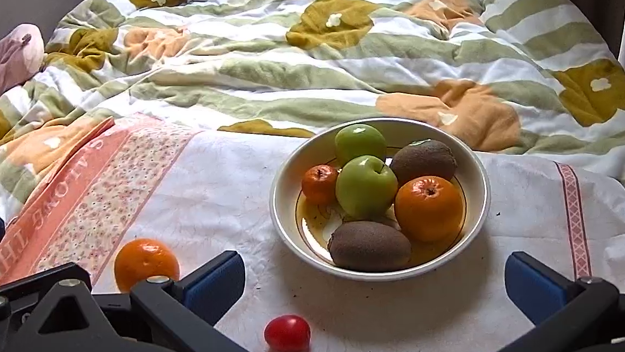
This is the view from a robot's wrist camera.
With only leftward moves allowed in the camera's view, which of the large orange near x=430, y=205 or the small red tomato near x=288, y=334 should be moved to close the gap between them?
The large orange
Would you be wrong to say the large orange near x=430, y=205 is in neither the centre nor the left of the picture?
No
